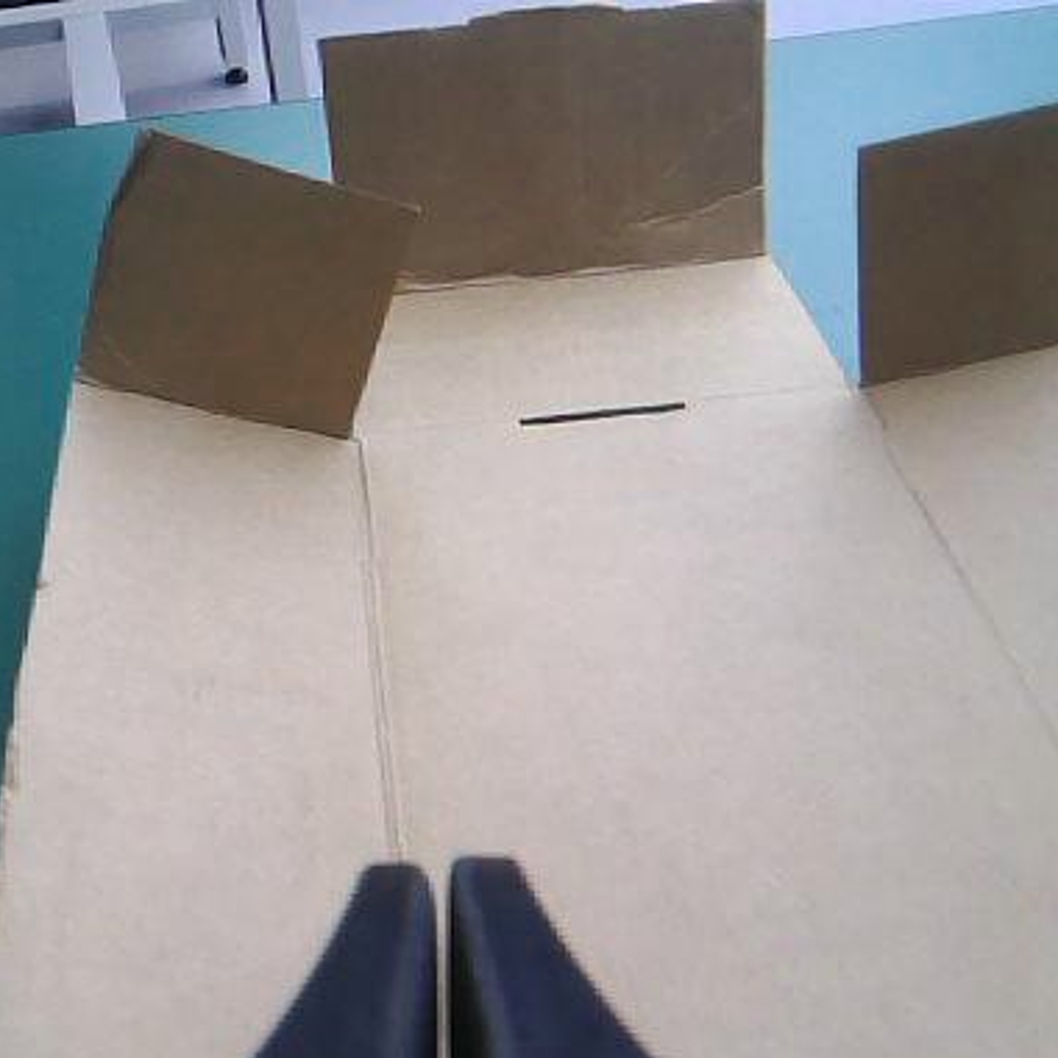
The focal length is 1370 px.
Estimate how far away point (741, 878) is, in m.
0.33
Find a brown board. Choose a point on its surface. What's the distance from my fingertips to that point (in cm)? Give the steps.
Where the fingertips would meet: pixel (443, 961), depth ~ 12.0 cm
Brown board: pixel (563, 140), depth ~ 52.8 cm
Forward = object depth - fingertip depth = 52.8 - 12.0 = 40.8 cm
Right of the fingertips ~ 5.1 cm
Down from the fingertips ~ -20.7 cm
Straight-line distance = sqrt(forward**2 + right**2 + down**2) = sqrt(40.8**2 + 5.1**2 + (-20.7)**2) = 46.0 cm
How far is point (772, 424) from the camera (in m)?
0.47
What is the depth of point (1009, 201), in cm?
46.6
